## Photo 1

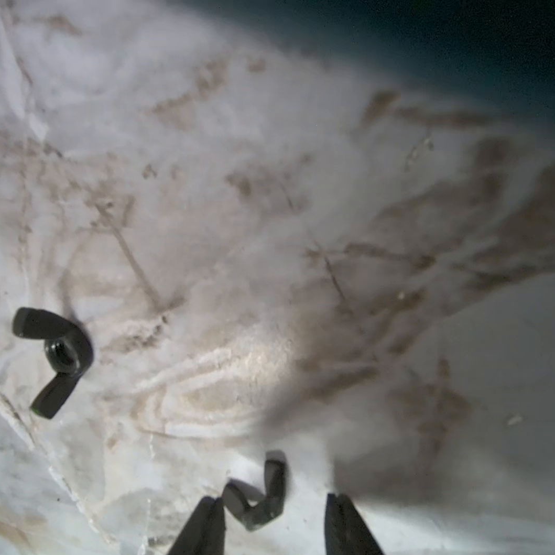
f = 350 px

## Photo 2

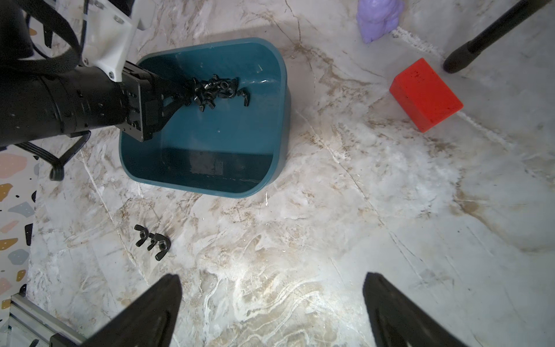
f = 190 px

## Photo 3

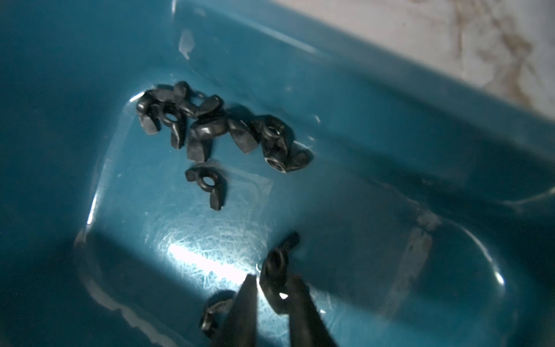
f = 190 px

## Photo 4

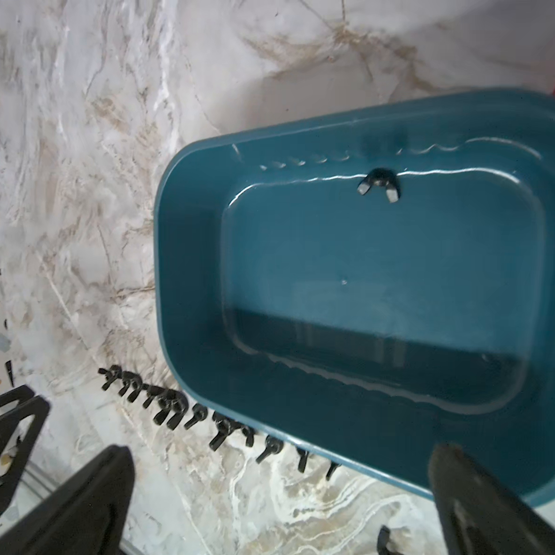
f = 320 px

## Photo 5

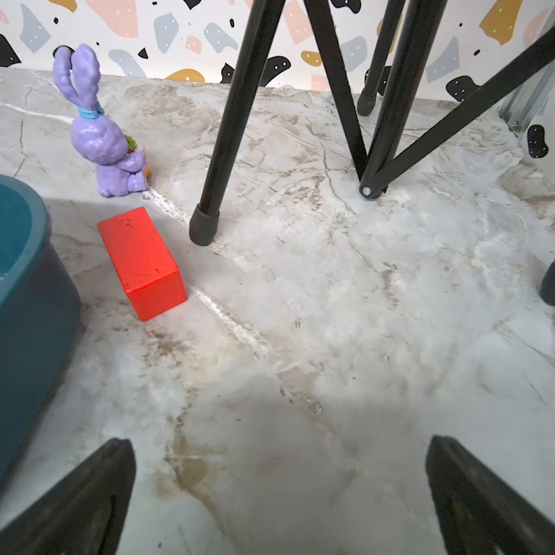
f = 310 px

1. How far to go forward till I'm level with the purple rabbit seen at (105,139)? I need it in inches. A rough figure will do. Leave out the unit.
6
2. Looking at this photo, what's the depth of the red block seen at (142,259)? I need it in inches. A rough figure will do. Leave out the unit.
7
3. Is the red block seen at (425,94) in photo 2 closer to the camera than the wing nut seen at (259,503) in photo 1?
No
